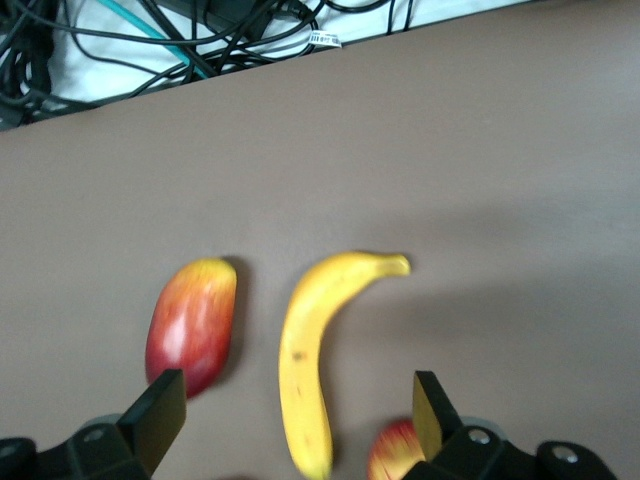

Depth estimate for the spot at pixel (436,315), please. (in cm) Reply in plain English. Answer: I'd say 31.7 cm.
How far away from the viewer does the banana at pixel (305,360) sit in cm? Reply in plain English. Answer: The camera is 29.3 cm from the banana at pixel (305,360).
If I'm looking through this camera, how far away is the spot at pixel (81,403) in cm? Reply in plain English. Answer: It's about 36.0 cm away.
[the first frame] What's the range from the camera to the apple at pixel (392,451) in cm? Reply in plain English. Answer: Looks like 27.4 cm.
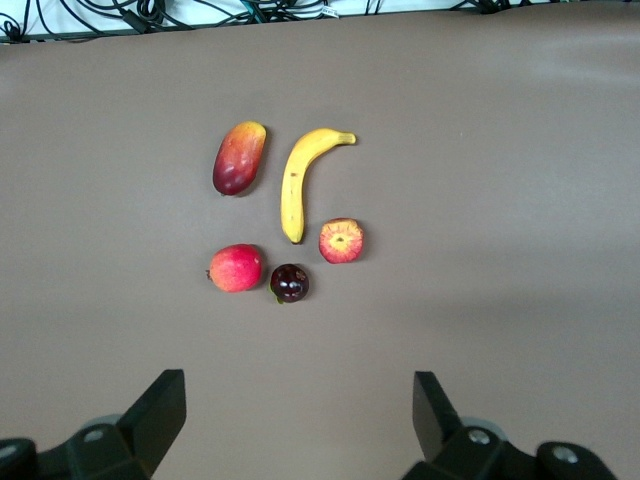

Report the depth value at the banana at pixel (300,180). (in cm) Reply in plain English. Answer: Around 59.2 cm.
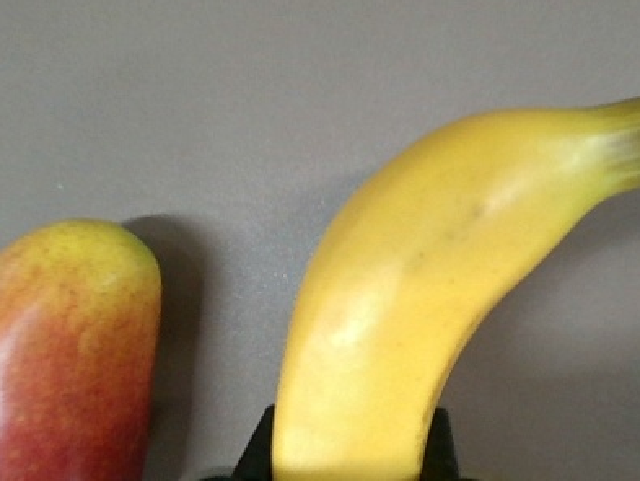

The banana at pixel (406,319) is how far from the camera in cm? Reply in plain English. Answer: Close to 12.0 cm.
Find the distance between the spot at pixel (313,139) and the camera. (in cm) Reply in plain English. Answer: 20.2 cm.
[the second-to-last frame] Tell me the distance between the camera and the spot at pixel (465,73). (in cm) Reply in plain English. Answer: It's 59.4 cm away.
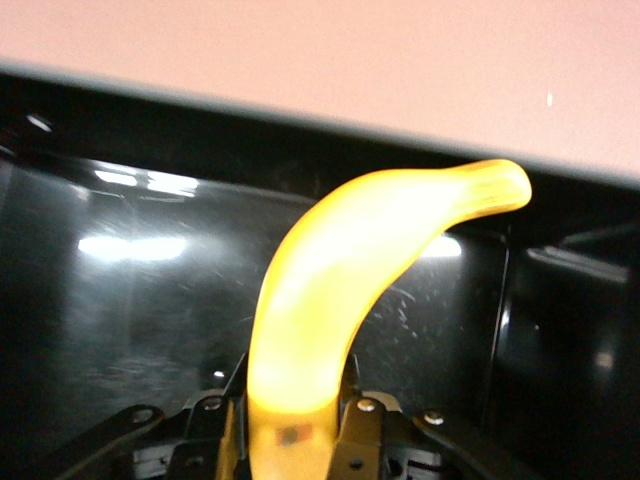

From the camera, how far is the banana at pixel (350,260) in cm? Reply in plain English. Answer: About 11.6 cm.
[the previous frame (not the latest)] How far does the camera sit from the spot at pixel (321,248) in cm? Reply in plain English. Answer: Approximately 13.5 cm.
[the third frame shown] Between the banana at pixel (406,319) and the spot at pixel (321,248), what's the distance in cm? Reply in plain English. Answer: approx 2.6 cm
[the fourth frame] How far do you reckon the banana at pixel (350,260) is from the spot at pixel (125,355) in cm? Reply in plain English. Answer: About 16.8 cm, straight-line.
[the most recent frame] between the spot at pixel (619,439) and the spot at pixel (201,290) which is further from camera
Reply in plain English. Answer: The farther one is the spot at pixel (201,290).
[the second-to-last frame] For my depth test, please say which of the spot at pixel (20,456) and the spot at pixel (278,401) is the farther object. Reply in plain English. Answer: The spot at pixel (20,456) is more distant.
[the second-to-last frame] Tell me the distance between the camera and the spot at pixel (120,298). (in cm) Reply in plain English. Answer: 18.2 cm or so.
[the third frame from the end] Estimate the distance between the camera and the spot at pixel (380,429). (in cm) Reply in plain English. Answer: That's 63.2 cm.
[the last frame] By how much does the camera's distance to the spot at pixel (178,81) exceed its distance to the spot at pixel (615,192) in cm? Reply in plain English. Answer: Around 9.3 cm, I think.
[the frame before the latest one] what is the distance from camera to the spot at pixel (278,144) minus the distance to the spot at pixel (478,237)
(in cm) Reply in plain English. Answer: That's about 8.8 cm.
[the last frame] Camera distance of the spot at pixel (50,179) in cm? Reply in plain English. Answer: The camera is 22.6 cm from the spot at pixel (50,179).
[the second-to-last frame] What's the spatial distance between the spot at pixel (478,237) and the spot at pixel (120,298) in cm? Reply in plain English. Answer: Best guess: 10.8 cm.
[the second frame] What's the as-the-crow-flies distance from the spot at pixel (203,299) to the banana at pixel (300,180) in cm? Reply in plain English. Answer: Straight line: 26.1 cm.
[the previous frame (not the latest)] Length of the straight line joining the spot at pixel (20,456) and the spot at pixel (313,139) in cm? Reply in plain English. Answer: About 11.9 cm.
